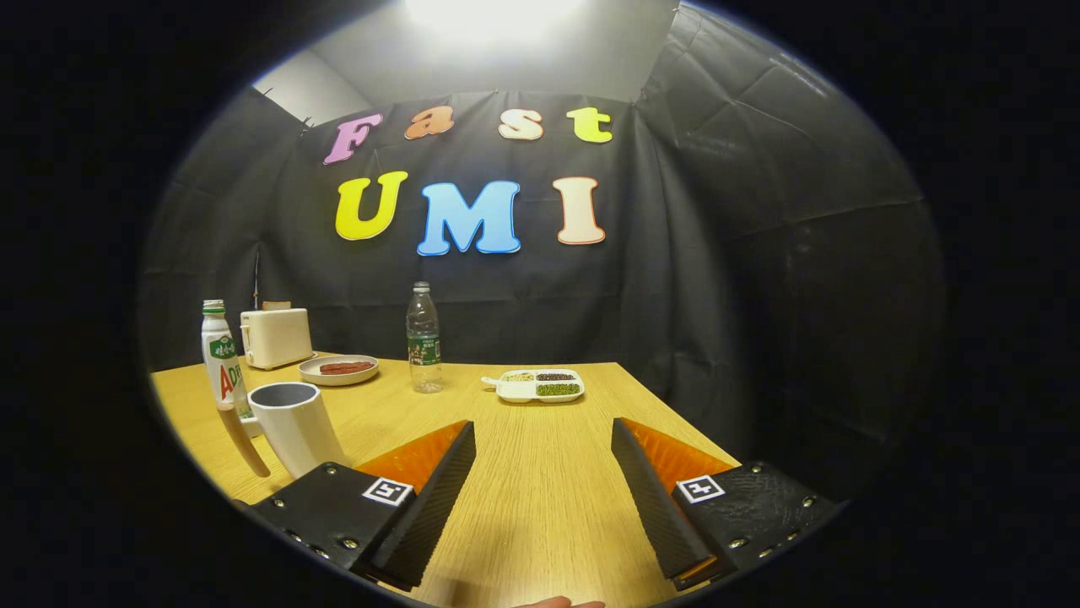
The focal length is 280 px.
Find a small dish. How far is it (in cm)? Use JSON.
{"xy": [313, 372], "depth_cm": 44.3}
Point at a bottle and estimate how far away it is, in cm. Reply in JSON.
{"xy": [422, 319], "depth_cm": 47.1}
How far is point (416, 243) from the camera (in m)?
0.819
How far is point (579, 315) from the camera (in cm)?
88.0
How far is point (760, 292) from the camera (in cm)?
48.4
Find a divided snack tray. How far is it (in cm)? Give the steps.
Position in the image: (519, 391)
Opposite edges: (495, 385), (584, 385)
Apparent span = 584 − 495 = 89 px
Actual span ≈ 15.3 cm
Depth = focal length × actual span / apparent span = 280 × 15.3 / 89 = 48.1 cm
